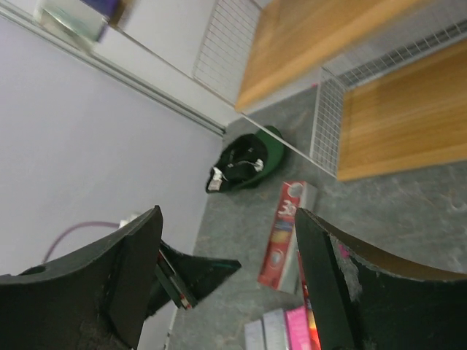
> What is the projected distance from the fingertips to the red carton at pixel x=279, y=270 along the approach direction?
11.0 centimetres
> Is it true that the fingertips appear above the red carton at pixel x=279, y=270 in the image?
Yes
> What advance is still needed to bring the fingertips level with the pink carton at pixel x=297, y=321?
2.8 centimetres
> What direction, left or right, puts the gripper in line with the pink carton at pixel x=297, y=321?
Right
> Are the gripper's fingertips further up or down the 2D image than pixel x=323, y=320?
Up
